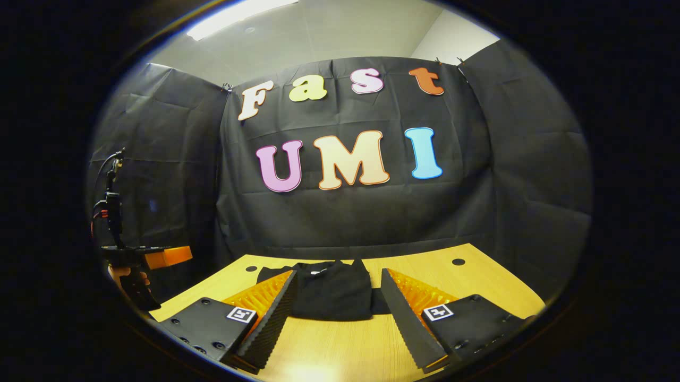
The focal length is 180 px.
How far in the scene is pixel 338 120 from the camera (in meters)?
0.830

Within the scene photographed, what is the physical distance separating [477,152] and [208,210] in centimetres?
171.1

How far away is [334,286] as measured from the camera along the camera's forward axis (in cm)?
44.9

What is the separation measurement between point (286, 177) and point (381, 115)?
641 mm

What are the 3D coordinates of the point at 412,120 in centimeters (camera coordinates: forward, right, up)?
(76.5, 40.3, 52.9)

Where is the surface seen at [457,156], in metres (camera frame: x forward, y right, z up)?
(0.741, 0.643, 0.312)

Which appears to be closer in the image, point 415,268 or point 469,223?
point 415,268

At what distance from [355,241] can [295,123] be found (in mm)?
805

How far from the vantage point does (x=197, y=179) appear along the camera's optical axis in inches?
33.82

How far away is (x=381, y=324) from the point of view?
29.5 centimetres

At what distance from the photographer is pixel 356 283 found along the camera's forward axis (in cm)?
45.1

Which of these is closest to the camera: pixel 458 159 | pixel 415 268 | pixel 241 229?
pixel 415 268

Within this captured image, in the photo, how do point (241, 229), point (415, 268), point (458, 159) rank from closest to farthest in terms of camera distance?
point (415, 268), point (458, 159), point (241, 229)

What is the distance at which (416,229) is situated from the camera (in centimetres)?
83.6

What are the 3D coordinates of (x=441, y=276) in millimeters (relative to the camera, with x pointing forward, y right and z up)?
(440, 328, -245)

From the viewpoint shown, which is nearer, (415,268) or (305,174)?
(415,268)

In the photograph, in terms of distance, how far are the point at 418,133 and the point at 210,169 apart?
1.327m

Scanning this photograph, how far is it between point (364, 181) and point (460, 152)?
0.577 metres

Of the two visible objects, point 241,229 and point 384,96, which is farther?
point 241,229

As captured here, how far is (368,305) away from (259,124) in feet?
3.821

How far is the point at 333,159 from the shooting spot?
85.4 centimetres

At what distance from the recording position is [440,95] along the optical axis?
70.6 cm

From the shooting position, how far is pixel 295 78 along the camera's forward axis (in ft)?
2.732
